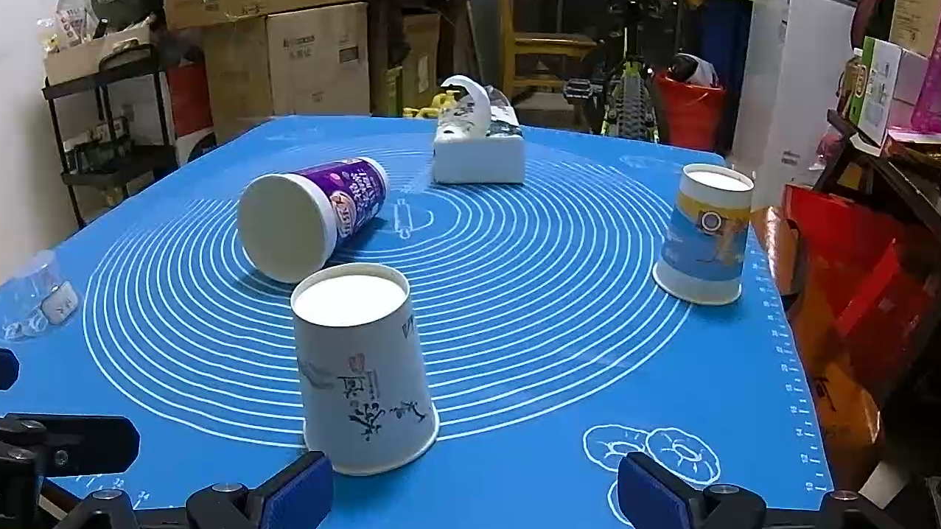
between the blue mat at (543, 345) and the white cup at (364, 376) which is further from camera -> the blue mat
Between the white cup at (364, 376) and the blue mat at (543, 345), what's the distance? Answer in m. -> 0.138 meters
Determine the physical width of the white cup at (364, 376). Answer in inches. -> 2.2 inches
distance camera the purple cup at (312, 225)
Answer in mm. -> 356 millimeters
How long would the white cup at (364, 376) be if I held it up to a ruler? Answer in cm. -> 9.7 centimeters
